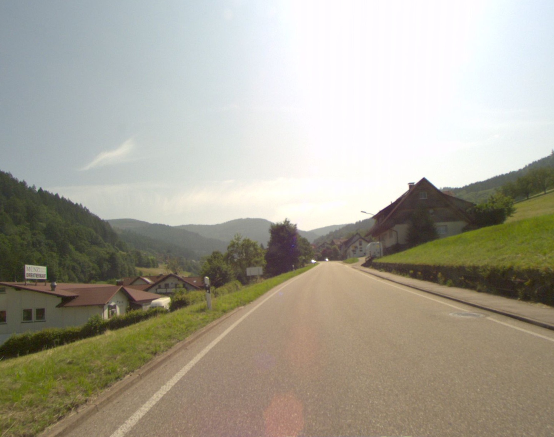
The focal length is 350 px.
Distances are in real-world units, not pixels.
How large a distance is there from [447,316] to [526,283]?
9.31ft

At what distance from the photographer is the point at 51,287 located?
137ft

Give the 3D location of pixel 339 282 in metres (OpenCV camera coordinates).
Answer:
(4.19, 4.27, 22.72)

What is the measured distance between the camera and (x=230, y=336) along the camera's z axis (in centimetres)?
767

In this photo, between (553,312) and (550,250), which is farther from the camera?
(550,250)

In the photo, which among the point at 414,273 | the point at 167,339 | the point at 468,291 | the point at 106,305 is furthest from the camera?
the point at 106,305

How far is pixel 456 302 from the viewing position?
36.0 ft

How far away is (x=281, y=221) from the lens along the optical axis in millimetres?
69012

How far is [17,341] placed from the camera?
1185 inches

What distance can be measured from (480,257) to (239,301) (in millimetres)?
9799

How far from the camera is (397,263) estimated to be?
27.7 metres

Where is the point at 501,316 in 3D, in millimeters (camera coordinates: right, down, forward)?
(5601, 2422, 8248)

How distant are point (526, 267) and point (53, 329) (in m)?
35.3

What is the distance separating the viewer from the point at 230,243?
169 feet

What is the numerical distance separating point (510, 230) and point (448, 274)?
329 cm

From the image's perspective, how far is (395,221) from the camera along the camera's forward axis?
52864mm

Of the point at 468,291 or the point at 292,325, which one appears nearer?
the point at 292,325

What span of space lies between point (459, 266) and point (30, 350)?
33.8m

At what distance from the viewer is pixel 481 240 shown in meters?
16.5

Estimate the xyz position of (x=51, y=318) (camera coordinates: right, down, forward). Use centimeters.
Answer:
(-2383, 1073, 3719)

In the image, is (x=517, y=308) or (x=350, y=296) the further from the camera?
(x=350, y=296)

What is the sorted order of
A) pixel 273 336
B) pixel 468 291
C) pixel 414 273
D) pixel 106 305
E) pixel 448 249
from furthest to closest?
pixel 106 305, pixel 414 273, pixel 448 249, pixel 468 291, pixel 273 336

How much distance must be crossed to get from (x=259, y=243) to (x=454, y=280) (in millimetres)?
38564
